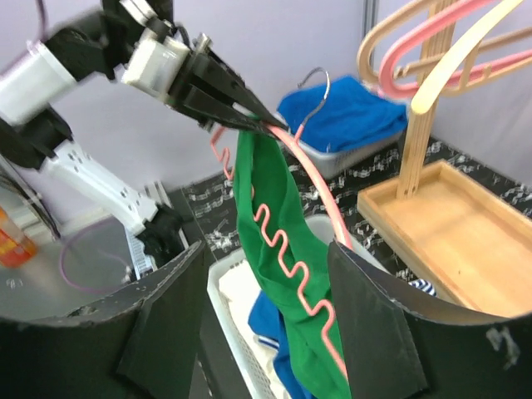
Q1. Please estimate how far the green cloth at (261, 168) lies ahead of the gripper tips along its pointing axis. Answer in centimeters. A rough figure will do.
A1. About 22 cm.

Q2. How far is the basket at (258, 382) from where the fingertips are, in centimeters? A rough figure will do.
A2. Distance is 37 cm.

